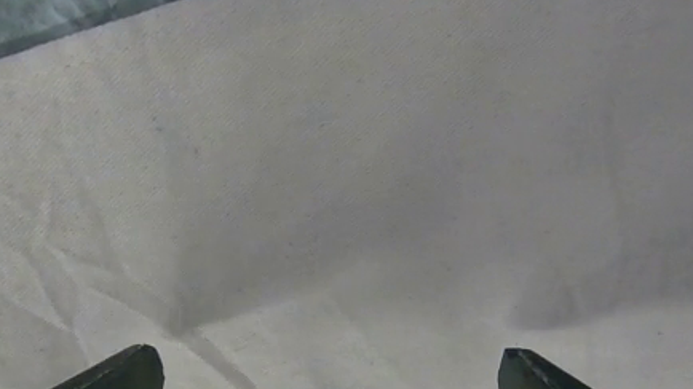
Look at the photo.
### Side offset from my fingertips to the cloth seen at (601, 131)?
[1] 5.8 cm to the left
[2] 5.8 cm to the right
2

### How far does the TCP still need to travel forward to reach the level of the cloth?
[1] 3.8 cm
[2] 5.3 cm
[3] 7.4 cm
1

